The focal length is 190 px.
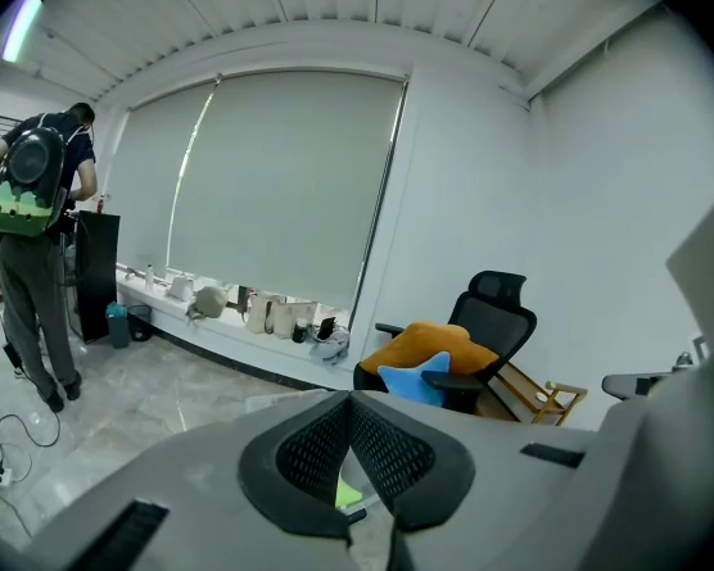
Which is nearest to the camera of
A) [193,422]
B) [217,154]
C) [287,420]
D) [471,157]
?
[287,420]

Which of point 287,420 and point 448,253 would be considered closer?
point 287,420

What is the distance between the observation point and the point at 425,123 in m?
1.01

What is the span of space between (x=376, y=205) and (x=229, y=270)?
116.3 cm

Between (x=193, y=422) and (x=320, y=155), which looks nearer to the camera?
(x=193, y=422)

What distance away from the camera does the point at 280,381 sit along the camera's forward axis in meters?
1.23

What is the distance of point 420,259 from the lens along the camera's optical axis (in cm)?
111.6

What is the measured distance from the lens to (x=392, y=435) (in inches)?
2.70

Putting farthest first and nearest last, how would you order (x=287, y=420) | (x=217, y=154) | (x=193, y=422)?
(x=217, y=154), (x=193, y=422), (x=287, y=420)

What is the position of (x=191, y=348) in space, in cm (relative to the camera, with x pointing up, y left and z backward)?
(-48.9, 130.9, -120.0)

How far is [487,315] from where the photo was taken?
2.895ft

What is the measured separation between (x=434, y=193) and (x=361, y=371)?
3.585 ft

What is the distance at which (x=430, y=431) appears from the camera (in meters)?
0.06

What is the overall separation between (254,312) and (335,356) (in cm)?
60.1

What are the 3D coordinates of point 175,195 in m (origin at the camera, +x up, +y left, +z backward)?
(0.786, 1.501, -1.177)

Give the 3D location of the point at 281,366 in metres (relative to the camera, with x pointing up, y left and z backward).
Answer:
(-0.558, 0.516, -1.216)

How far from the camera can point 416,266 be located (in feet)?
3.68

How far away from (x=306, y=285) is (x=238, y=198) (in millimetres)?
820

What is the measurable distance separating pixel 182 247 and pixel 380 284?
1.60m

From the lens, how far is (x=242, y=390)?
106.7 centimetres

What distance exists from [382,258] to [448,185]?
0.61 metres

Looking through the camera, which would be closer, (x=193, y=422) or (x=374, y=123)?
(x=193, y=422)

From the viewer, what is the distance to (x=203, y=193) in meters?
1.19
